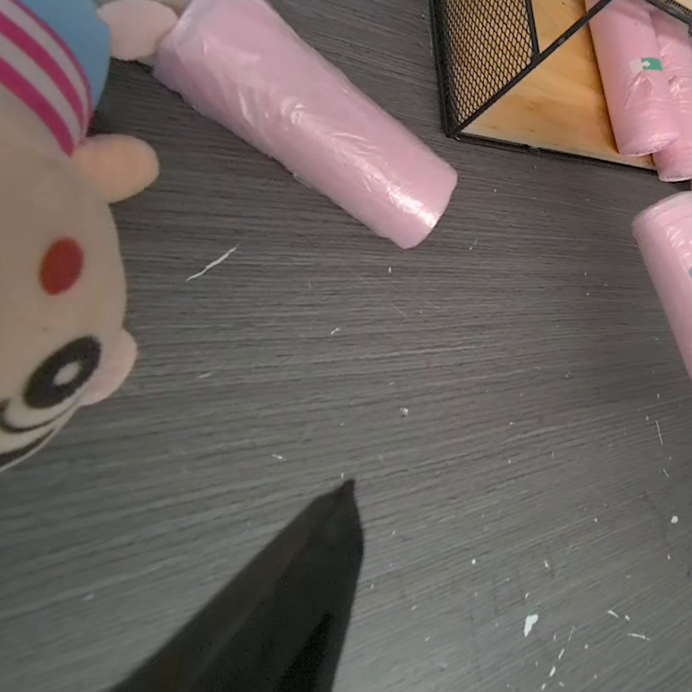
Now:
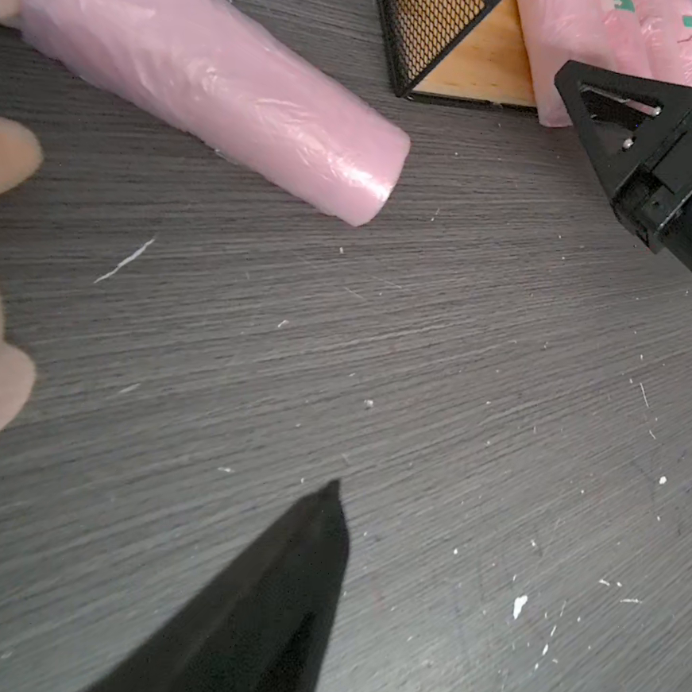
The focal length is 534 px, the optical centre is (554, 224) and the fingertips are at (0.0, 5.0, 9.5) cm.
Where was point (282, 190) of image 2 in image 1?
[344, 213]
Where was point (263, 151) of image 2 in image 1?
[333, 177]
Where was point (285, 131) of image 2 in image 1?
[354, 161]
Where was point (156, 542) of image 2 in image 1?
[216, 514]
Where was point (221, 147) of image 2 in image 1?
[298, 172]
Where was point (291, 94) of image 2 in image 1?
[361, 130]
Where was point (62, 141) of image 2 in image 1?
[170, 159]
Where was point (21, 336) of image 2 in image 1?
[127, 320]
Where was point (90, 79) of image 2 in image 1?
[200, 108]
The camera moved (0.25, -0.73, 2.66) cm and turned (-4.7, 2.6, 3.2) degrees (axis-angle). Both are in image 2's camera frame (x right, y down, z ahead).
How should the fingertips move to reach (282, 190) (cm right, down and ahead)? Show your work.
Match in image 1: (344, 213)
Lens distortion: small
Without the rotation = (344, 213) rotated by (4.7, -2.6, -3.2) degrees = (313, 181)
Disparity in x = 313 - 282 = 31 px
Pixels from centre = 313 - 554 = -241 px
Depth = (focal length · move right - pixels from centre · move ahead) / disparity = (534 · 0.25 - (-241) · 2.66) / 31 = (133.5 - (-641.06)) / 31 = 774.56 / 31 = 25.0 cm
Right of the camera = (x - centre x) · depth / focal length = (282 - 554) · 25.0 / 534 = -12.7 cm
Down from the camera = (y - centre y) · depth / focal length = (190 - 224) · 25.0 / 534 = -1.6 cm
From the fingertips = (right, down, depth) - fingertips = (-12.7, -1.6, 25.0) - (0.0, 5.0, 9.5) = (-12.7, -6.6, 15.5) cm
Would closing now pinch that exact spot? no
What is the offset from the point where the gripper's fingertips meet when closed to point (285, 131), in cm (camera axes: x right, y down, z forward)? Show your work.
Match in image 1: (354, 161)
Lens distortion: small
Without the rotation = (354, 161) rotated by (4.7, -2.6, -3.2) degrees = (319, 127)
Disparity in x = 319 - 285 = 34 px
Pixels from centre = 319 - 554 = -235 px
Depth = (focal length · move right - pixels from centre · move ahead) / disparity = (534 · 0.25 - (-235) · 2.66) / 34 = (133.5 - (-625.1)) / 34 = 758.6 / 34 = 22.3 cm
Right of the camera ≈ -11.3 cm
Down from the camera ≈ -3.6 cm
From the fingertips = (right, down, depth) - fingertips = (-11.3, -3.6, 22.3) - (0.0, 5.0, 9.5) = (-11.3, -8.6, 12.8) cm
Would closing now pinch that exact spot? no
